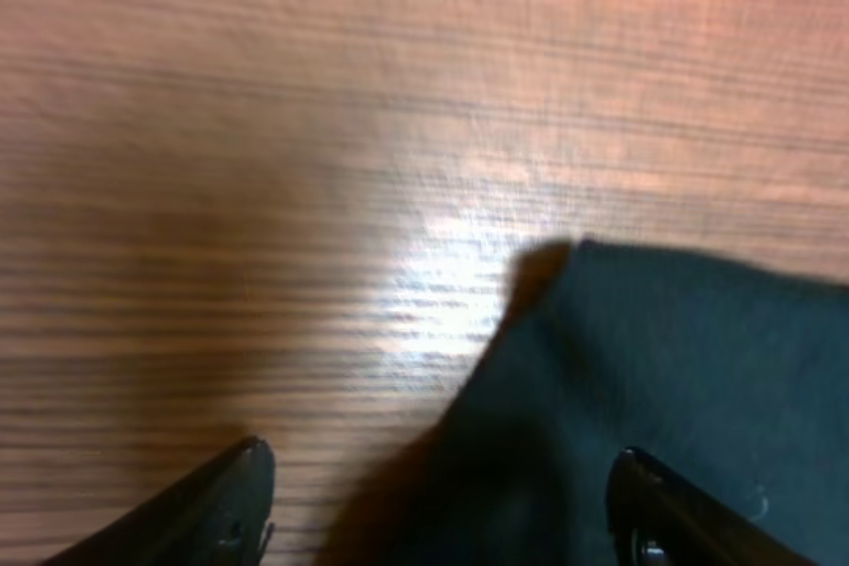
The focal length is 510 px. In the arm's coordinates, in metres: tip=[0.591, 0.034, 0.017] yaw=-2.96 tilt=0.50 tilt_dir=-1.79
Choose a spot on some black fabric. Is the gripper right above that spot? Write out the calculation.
Black fabric: at (763, 374)
Spot straight below the gripper: (422, 435)
Error right in the image ~ 0.087 m
Error up in the image ~ 0.010 m
Image right, in the arm's axes = (cos(yaw), sin(yaw)) = (cos(-2.96), sin(-2.96)) = (-0.984, -0.181)
Image up, in the arm's axes = (-sin(yaw), cos(yaw)) = (0.181, -0.984)
Move = error right * image right + error up * image up = 0.087 * (-0.984, -0.181) + 0.010 * (0.181, -0.984) = (-0.084, -0.026) m
New position = tip + move = (0.591, 0.034) + (-0.084, -0.026) = (0.507, 0.008) m
Distance to move = sqrt((-0.084)**2 + (-0.026)**2) = 0.088 m
Lined up (within 0.02 m)? 0.088 >= 0.02, so no
